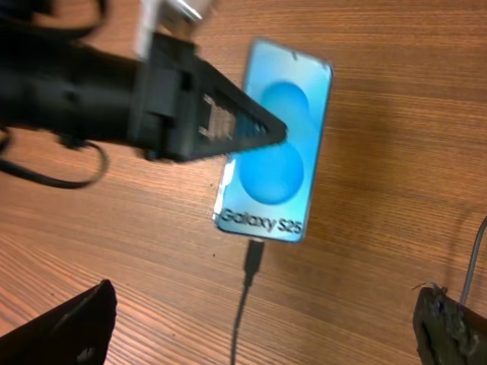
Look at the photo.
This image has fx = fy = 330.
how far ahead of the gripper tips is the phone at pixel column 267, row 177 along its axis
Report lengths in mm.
approx. 153 mm

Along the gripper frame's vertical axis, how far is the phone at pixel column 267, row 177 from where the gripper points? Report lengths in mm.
down 29 mm

